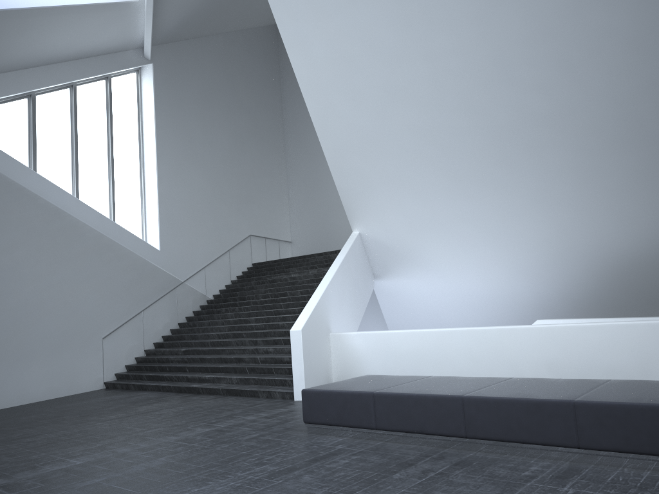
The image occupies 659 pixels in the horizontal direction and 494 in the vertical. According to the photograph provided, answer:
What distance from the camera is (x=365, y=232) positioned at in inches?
627

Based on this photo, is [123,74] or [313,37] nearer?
[313,37]

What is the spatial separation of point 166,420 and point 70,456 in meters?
2.20

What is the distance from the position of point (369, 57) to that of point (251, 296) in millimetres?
8964

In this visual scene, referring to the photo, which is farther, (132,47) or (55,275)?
(132,47)

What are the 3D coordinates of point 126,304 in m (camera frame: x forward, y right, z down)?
(15.58, -5.54, 1.57)

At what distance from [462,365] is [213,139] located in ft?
44.2

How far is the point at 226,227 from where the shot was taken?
2049cm

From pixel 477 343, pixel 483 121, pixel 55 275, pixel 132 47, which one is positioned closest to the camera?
pixel 477 343

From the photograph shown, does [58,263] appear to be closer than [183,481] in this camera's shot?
No

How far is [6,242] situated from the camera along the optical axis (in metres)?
12.5

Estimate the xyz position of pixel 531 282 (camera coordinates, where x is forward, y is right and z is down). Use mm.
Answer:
(13760, 4880, 861)

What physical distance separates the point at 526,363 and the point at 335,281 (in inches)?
193

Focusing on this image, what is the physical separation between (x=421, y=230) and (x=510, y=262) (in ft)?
7.48

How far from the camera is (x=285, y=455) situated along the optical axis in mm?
6365

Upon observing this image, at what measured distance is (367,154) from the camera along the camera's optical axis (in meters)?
13.2

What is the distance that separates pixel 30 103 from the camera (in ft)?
46.3

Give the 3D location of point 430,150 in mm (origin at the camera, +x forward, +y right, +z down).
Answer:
(11990, 2116, -2035)

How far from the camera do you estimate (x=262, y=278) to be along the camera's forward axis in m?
19.3

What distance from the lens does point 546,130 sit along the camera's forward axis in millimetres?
10073

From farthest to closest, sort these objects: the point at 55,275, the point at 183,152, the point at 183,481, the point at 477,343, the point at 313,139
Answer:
the point at 313,139, the point at 183,152, the point at 55,275, the point at 477,343, the point at 183,481

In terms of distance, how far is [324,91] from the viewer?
12.3 meters

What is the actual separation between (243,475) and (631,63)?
7727 mm
